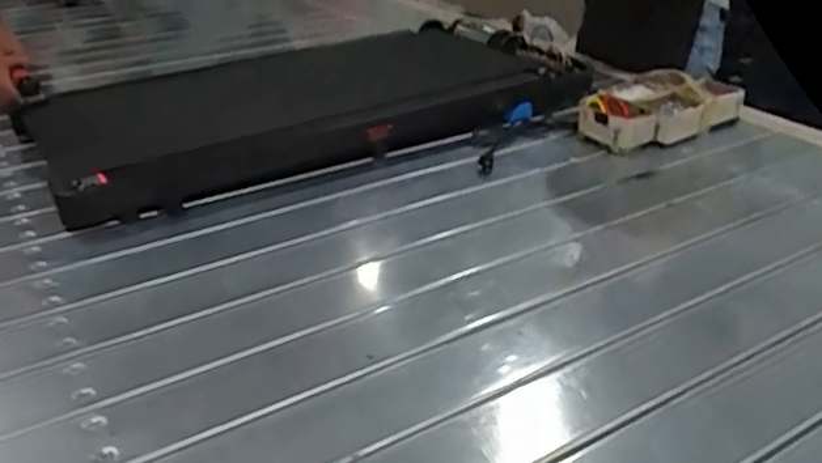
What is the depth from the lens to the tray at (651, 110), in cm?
141.3
